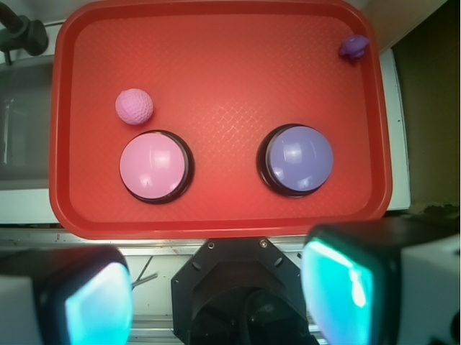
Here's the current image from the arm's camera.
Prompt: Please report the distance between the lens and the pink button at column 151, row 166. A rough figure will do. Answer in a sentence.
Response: The image puts the pink button at column 151, row 166 at a depth of 251 mm.

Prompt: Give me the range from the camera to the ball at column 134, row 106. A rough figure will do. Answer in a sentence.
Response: The ball at column 134, row 106 appears at a camera distance of 257 mm.

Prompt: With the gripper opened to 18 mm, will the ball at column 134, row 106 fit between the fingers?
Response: no

